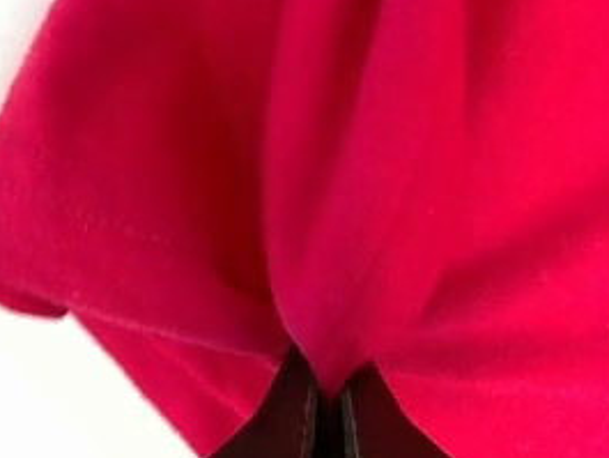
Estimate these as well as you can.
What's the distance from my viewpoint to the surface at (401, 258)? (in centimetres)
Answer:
14.8 centimetres
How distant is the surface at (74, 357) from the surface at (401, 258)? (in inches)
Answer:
2.8 inches
